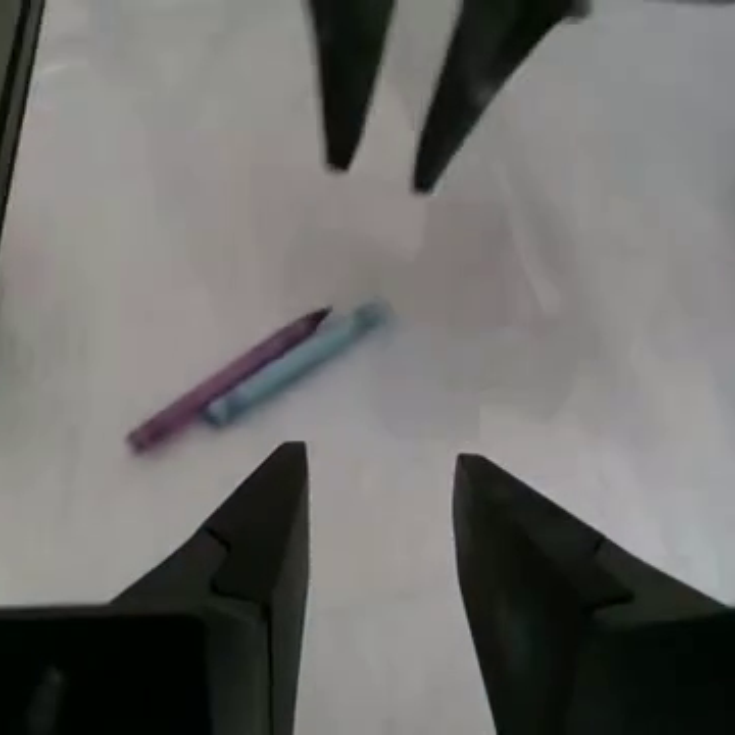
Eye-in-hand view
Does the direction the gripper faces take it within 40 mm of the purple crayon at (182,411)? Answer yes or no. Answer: No.
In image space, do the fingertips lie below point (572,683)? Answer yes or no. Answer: No.
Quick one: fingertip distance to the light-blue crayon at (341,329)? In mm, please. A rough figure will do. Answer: 153 mm.
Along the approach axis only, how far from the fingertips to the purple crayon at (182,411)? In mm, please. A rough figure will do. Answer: 130 mm.
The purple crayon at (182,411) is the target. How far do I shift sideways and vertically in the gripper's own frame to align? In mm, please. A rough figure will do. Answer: 62 mm to the left, 45 mm down.
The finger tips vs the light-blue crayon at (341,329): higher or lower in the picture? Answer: Lower.
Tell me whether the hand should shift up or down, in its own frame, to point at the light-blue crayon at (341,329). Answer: Down.
